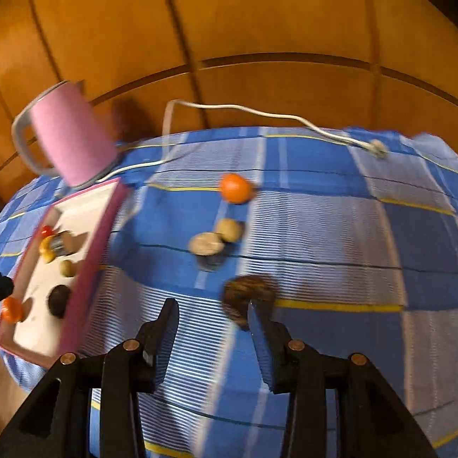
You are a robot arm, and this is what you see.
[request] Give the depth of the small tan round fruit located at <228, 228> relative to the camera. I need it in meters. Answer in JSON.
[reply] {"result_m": 0.227}
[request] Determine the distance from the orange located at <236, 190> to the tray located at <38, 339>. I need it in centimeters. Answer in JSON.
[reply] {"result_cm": 32.3}
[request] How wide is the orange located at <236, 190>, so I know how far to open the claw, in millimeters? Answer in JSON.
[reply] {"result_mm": 40}
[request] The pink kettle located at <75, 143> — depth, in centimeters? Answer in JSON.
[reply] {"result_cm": 33.1}
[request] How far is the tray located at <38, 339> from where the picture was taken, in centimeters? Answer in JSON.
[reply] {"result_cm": 19.5}
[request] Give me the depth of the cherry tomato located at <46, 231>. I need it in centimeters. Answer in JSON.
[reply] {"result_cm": 31.0}
